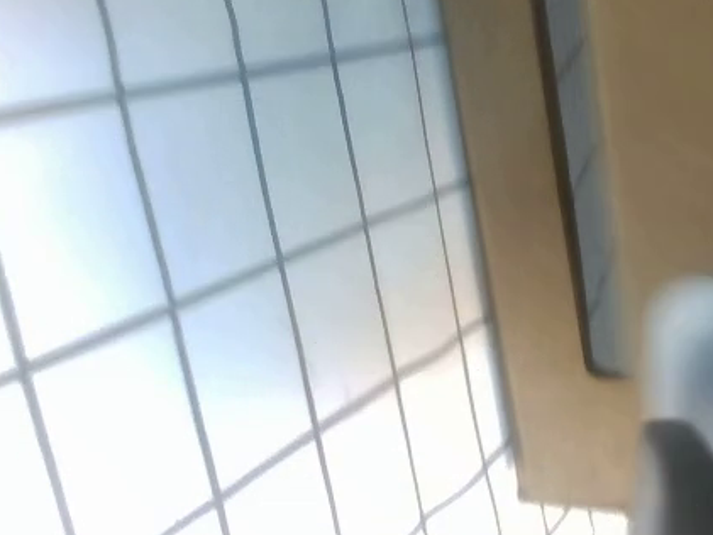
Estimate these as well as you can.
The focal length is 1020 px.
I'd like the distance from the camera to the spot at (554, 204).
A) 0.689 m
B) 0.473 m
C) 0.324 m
C
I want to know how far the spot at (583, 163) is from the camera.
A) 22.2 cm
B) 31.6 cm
B
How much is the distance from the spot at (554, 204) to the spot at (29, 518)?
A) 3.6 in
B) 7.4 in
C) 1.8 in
B
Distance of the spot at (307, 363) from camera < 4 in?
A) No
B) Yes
A
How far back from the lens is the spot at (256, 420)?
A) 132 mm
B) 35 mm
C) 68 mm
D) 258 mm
D
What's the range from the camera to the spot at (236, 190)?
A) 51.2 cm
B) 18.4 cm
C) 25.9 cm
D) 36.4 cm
C
